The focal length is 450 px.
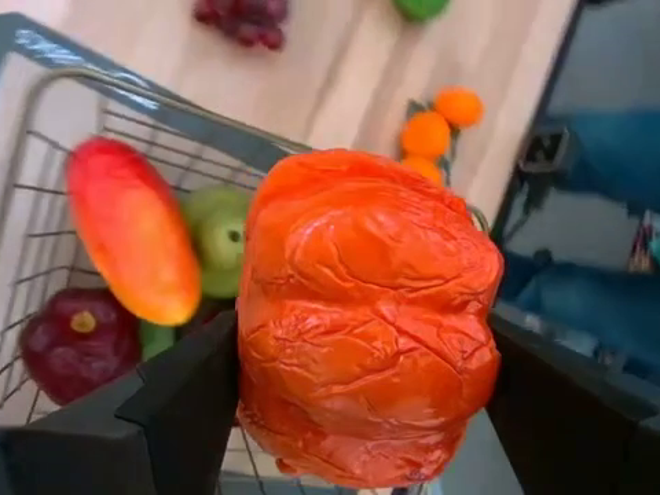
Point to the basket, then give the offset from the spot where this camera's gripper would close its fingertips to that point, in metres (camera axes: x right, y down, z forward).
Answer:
(52,138), offset (-0.196, -0.095, 0.187)

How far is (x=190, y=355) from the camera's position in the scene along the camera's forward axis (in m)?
0.08

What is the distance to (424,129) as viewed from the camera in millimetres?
390

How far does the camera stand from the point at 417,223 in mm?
86

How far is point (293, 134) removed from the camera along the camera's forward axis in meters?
0.37

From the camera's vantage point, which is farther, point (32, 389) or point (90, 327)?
point (32, 389)

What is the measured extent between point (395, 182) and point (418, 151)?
313 mm

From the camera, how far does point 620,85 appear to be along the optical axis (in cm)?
173.4

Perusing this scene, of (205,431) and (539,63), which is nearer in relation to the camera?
(205,431)

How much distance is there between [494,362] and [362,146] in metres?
0.33

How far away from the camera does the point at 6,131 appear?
0.933ft

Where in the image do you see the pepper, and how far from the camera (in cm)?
[360, 316], 8.2 cm

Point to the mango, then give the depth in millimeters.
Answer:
[135, 227], 235 millimeters

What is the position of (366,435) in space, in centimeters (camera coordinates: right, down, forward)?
(0.7, 3.6, 8.6)

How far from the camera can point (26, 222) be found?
294 millimetres

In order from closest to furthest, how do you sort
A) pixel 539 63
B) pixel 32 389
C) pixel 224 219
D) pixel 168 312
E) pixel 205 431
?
pixel 205 431, pixel 168 312, pixel 224 219, pixel 32 389, pixel 539 63

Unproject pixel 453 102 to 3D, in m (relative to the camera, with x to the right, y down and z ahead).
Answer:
(0.106, -0.125, 0.388)

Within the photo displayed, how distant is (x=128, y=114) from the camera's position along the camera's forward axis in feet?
1.03

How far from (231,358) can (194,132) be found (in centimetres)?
28.5

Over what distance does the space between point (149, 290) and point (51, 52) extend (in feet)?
0.60
